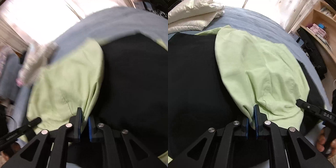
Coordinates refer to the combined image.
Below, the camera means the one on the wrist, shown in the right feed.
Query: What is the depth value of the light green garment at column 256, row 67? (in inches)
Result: The camera is 6.3 inches from the light green garment at column 256, row 67.
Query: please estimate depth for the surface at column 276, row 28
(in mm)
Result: Its depth is about 651 millimeters.
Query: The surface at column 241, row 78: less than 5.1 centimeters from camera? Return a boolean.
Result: False
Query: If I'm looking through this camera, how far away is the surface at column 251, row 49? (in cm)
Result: 17.7 centimeters or so.
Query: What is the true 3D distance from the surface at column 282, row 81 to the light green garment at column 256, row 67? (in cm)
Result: That's roughly 6.5 centimeters.
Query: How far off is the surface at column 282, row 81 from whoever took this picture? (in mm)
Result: About 168 millimeters from the camera.
